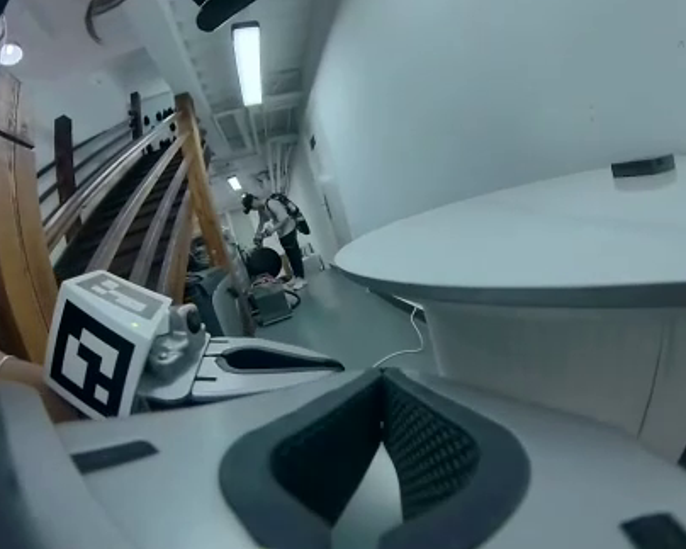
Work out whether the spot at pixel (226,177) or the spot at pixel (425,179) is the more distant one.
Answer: the spot at pixel (226,177)
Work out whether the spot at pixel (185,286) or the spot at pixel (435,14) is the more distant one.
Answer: the spot at pixel (185,286)
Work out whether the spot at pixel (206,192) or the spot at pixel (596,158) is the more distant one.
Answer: the spot at pixel (206,192)
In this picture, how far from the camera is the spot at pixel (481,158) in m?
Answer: ~0.775 m
